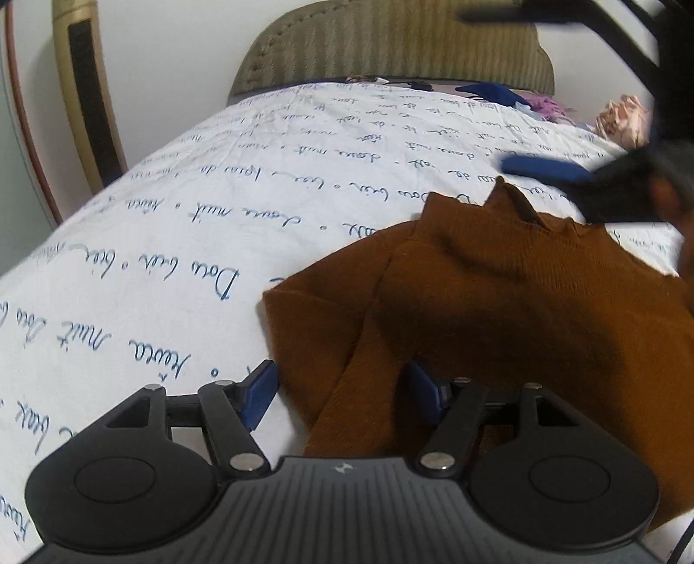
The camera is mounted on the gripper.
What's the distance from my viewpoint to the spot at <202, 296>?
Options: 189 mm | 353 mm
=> 189 mm
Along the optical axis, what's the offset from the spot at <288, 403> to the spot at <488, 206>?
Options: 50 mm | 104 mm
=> 104 mm
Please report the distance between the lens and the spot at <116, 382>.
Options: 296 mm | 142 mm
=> 142 mm
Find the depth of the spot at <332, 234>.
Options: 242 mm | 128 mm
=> 242 mm
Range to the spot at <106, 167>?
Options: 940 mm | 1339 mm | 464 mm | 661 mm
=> 661 mm
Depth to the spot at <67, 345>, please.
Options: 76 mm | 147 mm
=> 147 mm
